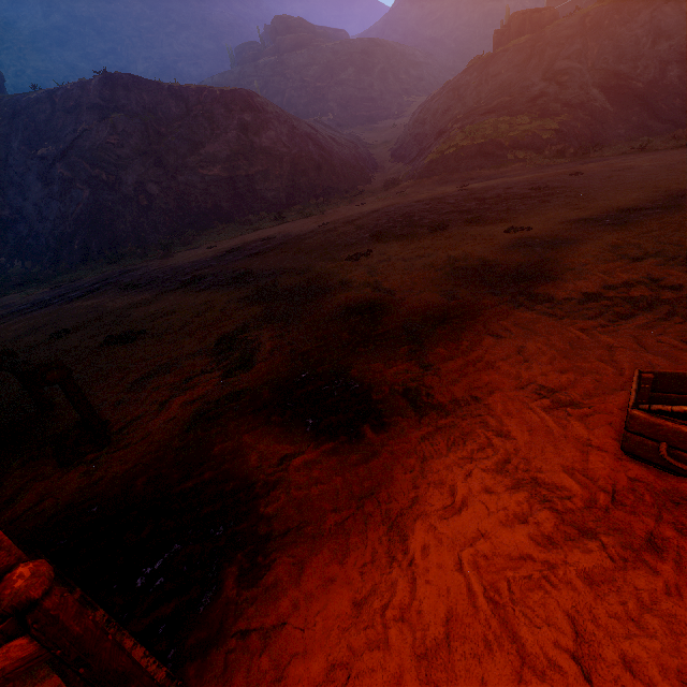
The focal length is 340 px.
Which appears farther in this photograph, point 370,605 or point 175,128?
point 175,128

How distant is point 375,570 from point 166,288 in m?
10.5

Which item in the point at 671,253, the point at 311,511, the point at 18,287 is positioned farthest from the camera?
the point at 18,287

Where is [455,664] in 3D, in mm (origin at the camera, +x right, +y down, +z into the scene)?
(485, 1391, 1486)

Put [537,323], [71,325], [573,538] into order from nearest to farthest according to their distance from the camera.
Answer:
1. [573,538]
2. [537,323]
3. [71,325]

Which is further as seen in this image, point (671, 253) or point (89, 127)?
point (89, 127)

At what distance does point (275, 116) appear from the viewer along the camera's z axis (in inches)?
1080

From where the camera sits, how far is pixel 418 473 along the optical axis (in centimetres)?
239

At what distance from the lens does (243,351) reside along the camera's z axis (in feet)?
16.1

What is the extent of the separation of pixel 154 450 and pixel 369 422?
210 cm

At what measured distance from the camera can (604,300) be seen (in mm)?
3971

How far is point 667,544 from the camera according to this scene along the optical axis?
5.61 ft

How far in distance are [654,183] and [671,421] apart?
410 inches

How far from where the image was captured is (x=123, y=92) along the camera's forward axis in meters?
27.5

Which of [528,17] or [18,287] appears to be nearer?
[18,287]

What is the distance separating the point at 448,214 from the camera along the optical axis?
1128cm

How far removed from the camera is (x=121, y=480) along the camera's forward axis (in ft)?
9.80

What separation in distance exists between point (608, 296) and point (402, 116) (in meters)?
53.0

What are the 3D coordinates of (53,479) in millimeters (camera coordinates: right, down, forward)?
(-2713, 1269, 3209)

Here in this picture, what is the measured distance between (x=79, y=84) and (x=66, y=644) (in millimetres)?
41814

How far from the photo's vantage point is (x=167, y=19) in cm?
7050

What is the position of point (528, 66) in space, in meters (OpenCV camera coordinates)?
(12.96, -19.43, 24.05)

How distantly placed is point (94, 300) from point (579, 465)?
13.1 metres
